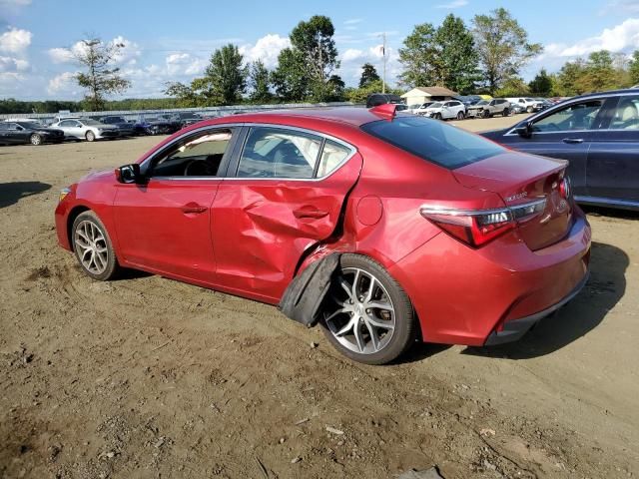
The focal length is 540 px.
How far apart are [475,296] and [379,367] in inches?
32.5

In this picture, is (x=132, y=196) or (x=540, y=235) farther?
(x=132, y=196)

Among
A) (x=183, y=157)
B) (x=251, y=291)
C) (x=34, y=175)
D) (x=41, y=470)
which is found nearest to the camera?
(x=41, y=470)

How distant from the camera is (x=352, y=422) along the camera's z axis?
114 inches

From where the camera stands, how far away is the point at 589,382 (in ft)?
10.4

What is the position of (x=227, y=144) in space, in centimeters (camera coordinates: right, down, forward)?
(-71, -73, 416)

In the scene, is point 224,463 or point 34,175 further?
point 34,175

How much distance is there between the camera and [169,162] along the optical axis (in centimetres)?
470

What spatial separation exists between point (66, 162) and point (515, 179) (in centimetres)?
1696

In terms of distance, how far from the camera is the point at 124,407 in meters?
3.09

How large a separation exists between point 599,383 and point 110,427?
2.75 m

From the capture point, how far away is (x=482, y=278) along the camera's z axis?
9.61ft

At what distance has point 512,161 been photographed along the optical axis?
3.62 metres

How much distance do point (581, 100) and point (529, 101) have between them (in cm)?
5549

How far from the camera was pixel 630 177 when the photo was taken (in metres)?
5.99

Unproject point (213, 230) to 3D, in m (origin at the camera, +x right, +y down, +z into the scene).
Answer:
(-0.78, -0.07, 3.99)

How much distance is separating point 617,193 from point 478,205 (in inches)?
161

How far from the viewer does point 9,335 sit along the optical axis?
409 centimetres

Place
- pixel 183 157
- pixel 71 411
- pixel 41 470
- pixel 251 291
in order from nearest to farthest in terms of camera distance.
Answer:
1. pixel 41 470
2. pixel 71 411
3. pixel 251 291
4. pixel 183 157

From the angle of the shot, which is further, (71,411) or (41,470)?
(71,411)

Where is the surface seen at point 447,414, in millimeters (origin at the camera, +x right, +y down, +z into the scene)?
(689, 940, 2918)

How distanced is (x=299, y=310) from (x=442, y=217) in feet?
3.69

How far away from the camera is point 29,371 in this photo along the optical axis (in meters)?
3.55
